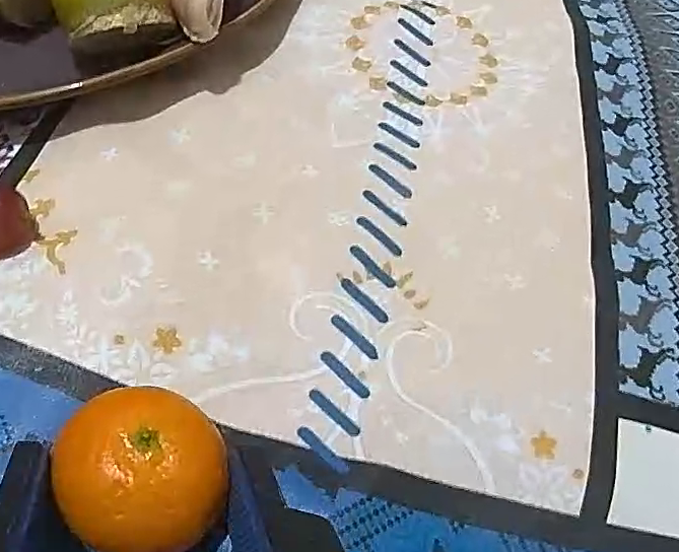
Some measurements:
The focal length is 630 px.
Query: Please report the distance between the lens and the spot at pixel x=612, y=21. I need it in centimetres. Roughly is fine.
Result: Approximately 24 cm.
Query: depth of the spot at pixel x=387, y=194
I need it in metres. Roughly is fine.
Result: Roughly 0.17 m.
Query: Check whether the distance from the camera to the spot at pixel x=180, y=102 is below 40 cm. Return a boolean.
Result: true
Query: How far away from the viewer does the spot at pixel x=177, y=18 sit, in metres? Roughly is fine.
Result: I'd estimate 0.17 m.
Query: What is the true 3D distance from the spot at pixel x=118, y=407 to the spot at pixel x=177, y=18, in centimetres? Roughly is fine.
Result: Estimated: 12 cm.
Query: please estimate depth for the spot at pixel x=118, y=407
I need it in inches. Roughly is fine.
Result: Roughly 4 in.
